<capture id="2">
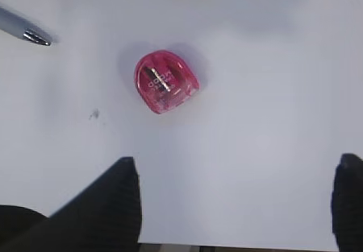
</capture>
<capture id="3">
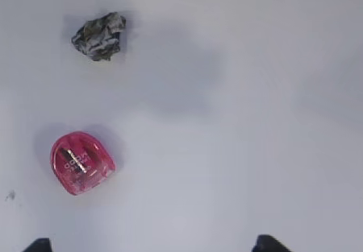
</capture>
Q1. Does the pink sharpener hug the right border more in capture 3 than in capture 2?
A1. No.

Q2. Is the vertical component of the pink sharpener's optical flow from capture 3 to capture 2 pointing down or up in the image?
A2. Up.

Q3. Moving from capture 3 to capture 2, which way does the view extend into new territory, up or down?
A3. Down.

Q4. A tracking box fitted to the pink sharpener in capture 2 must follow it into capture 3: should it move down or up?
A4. Down.

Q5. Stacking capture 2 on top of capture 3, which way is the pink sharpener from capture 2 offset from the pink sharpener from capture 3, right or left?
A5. Right.

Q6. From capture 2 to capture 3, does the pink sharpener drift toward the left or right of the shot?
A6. Left.

